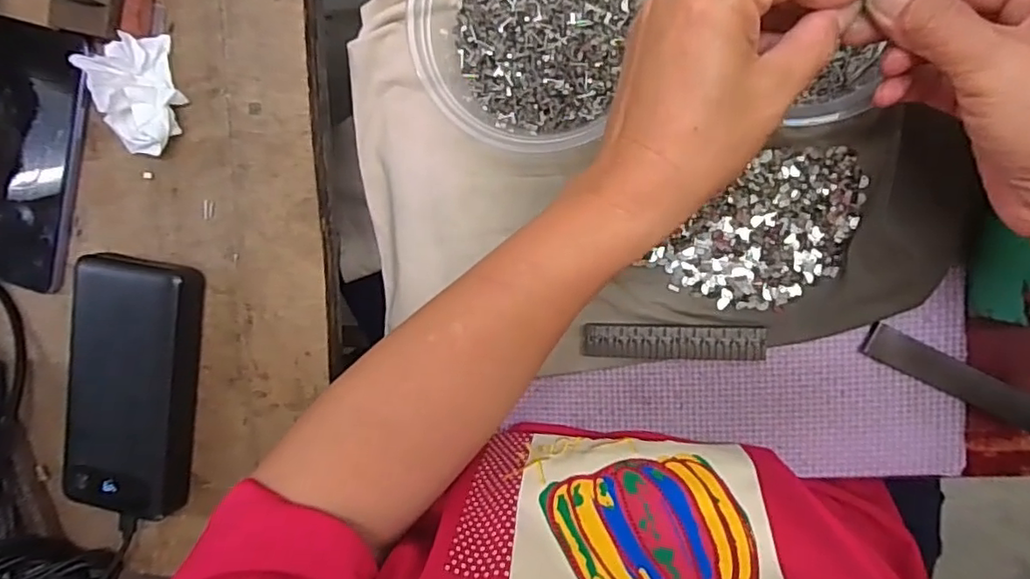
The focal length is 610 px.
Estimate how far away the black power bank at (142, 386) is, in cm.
37.6
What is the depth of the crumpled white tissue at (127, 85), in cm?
35.1
